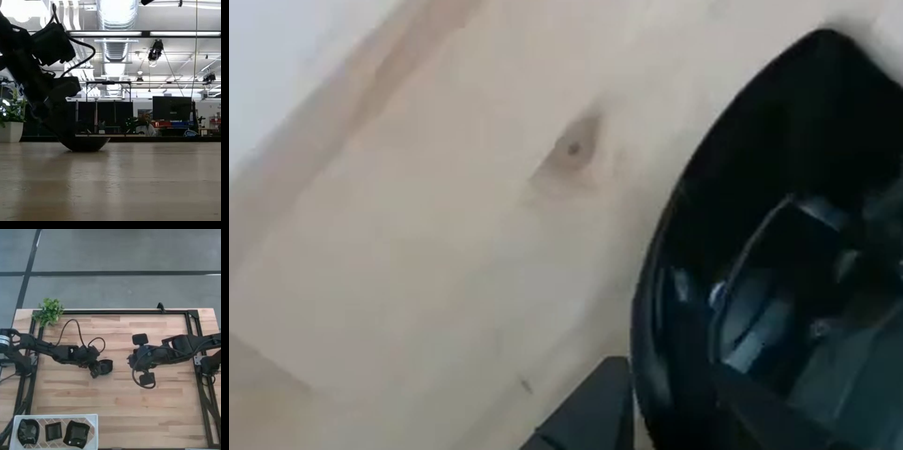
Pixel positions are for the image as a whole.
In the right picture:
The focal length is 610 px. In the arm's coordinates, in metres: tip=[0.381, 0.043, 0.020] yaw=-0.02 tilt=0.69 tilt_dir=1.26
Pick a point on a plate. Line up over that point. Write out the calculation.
Plate: pixel (868, 304)
Spot straight below the gripper: (675, 387)
Error right in the image ≈ 0.037 m
Error up in the image ≈ 0.016 m
Image right, in the arm's axes = (cos(yaw), sin(yaw)) = (cos(-0.02), sin(-0.02)) = (1.000, -0.020)
Image up, in the arm's axes = (-sin(yaw), cos(yaw)) = (0.020, 1.000)
Move = error right × image right + error up × image up = 0.037 × (1.000, -0.020) + 0.016 × (0.020, 1.000) = (0.037, 0.015) m
Target = tip + move = (0.381, 0.043) + (0.037, 0.015) = (0.418, 0.058) m
Distance to move = √(0.037² + 0.015²) = 0.040 m
Lined up before moving (within 0.02 m)? 0.040 ≥ 0.02, so no
